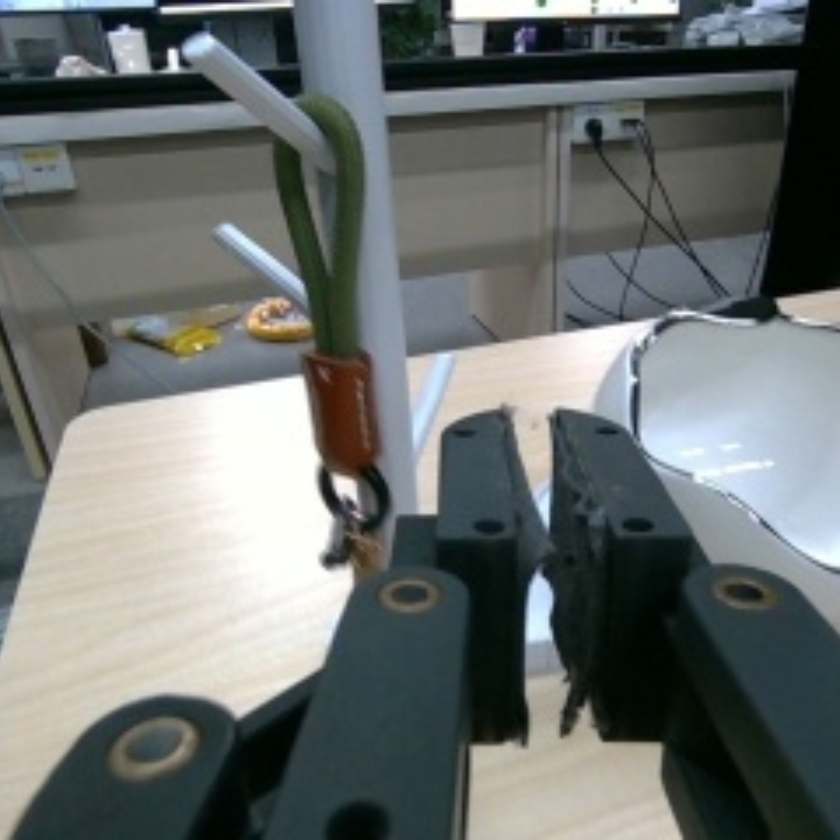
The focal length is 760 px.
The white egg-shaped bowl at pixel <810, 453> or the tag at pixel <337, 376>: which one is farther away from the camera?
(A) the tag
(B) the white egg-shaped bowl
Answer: (B)
